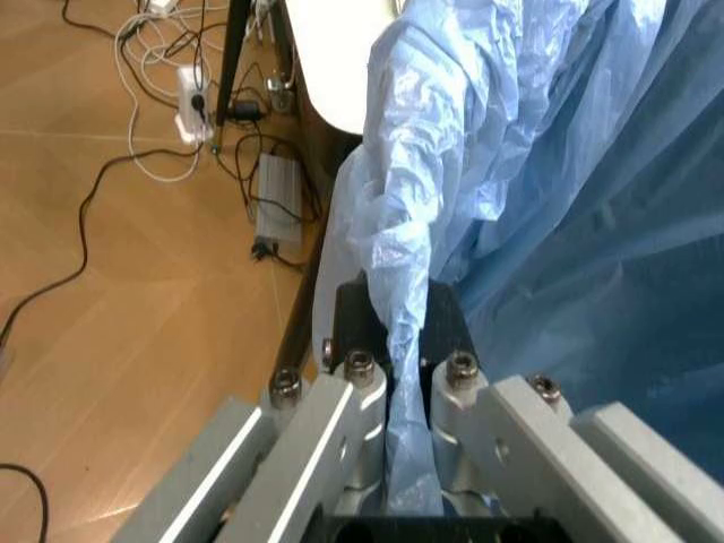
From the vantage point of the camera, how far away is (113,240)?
945 millimetres

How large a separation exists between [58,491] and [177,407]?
0.749ft

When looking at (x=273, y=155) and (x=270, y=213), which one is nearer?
(x=270, y=213)

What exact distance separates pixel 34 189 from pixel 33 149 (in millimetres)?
105

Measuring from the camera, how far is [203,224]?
1.055 meters

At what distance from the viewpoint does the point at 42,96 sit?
105.2 centimetres

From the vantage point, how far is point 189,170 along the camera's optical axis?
3.664 ft

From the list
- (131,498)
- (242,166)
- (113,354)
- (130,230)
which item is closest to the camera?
(131,498)

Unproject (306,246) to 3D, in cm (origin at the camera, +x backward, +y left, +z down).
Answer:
(-113.8, 17.2, -6.2)

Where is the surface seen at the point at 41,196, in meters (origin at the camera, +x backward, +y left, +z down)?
(-0.930, 0.824, -0.147)

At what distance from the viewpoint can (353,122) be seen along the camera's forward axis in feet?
0.770

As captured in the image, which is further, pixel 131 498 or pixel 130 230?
pixel 130 230

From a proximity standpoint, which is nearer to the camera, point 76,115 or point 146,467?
point 146,467

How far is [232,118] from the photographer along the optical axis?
1262 mm

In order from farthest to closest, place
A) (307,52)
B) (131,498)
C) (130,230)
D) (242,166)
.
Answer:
(242,166)
(130,230)
(131,498)
(307,52)

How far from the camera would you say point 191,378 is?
872 millimetres

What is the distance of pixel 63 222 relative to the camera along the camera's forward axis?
921 mm

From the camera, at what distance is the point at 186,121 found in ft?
3.691

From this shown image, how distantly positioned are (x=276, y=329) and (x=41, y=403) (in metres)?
0.506

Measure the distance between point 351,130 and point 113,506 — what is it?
0.805 meters

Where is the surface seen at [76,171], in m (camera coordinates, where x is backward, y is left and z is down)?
(-0.990, 0.781, -0.208)

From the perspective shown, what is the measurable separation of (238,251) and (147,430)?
0.418 meters

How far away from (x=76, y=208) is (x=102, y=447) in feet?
1.598
